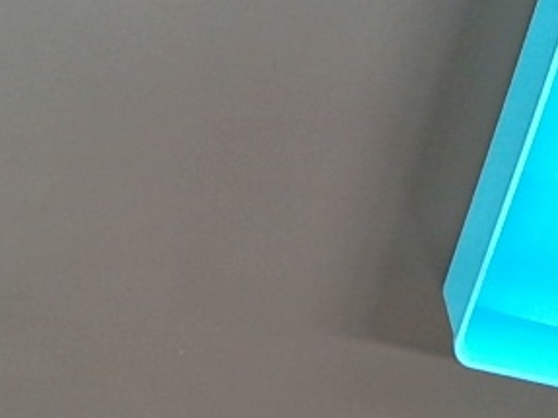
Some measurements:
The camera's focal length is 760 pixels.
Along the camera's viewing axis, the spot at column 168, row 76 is 0.534 metres out.
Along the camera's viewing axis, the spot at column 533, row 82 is 0.463 metres out.
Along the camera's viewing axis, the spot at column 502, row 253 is 0.558 metres out.
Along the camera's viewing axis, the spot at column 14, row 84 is 0.536 metres out.
